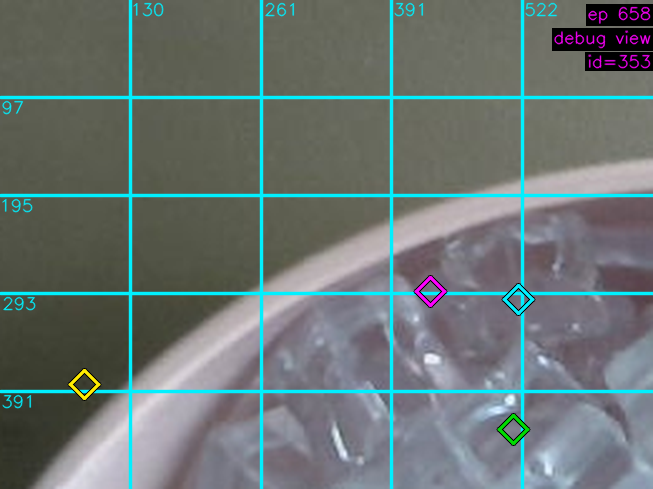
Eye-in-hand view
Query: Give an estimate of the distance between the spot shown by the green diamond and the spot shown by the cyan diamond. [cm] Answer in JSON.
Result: {"result_cm": 2.0}
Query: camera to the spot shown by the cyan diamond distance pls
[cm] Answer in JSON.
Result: {"result_cm": 18.2}
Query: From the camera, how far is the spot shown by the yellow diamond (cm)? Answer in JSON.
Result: {"result_cm": 24.6}
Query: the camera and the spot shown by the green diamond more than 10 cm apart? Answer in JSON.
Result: {"result": true}
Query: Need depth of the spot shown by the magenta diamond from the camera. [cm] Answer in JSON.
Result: {"result_cm": 18.4}
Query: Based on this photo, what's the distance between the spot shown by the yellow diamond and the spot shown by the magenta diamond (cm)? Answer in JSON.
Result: {"result_cm": 9.2}
